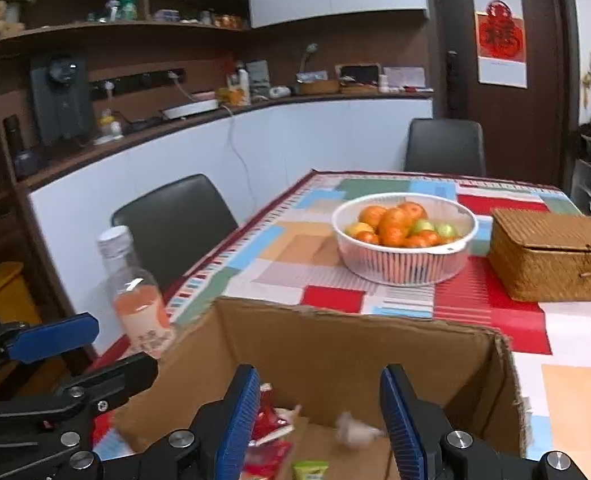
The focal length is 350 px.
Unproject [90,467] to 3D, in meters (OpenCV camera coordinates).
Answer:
(-0.050, 0.051, 0.058)

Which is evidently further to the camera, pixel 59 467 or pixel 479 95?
pixel 479 95

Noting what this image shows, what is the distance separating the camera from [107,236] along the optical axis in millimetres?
351

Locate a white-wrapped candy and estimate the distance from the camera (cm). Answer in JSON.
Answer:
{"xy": [354, 433], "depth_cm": 27.7}

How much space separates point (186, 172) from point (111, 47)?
78.4cm

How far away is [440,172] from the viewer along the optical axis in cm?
150.9

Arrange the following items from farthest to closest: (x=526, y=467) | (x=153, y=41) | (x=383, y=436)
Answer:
(x=153, y=41), (x=383, y=436), (x=526, y=467)

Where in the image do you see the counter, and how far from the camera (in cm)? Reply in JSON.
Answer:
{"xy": [277, 107], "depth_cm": 197.7}

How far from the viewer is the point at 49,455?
0.073m

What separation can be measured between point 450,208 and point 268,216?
1.407 ft

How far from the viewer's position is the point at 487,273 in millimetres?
523

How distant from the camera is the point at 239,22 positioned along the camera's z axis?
1896 millimetres

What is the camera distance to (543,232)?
443 mm

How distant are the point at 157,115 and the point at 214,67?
2.111 ft

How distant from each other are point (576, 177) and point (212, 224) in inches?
84.45

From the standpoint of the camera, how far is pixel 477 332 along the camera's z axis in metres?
0.211

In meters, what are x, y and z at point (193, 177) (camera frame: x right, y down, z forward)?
(-0.305, -0.191, 1.004)

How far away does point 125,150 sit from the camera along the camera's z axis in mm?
1040

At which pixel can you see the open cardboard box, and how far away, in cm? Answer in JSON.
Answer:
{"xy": [360, 342], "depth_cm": 24.9}

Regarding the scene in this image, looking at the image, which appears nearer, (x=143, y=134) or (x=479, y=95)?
(x=143, y=134)
